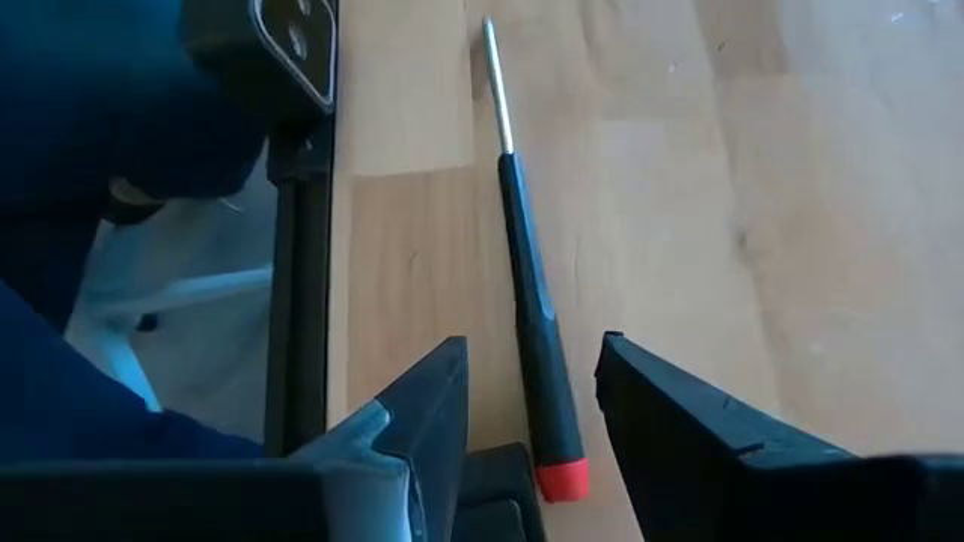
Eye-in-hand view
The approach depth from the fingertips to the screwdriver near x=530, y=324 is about 39mm.
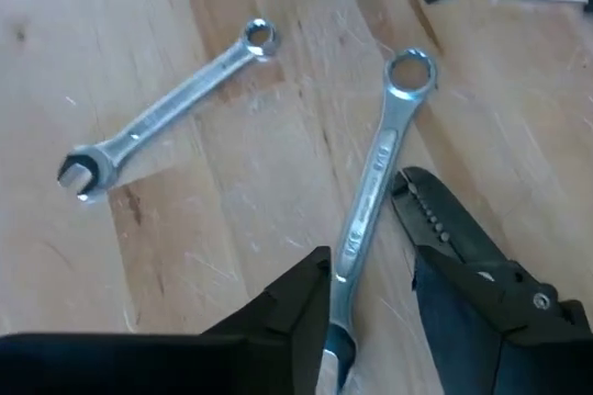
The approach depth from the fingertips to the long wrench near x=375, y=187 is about 39mm.
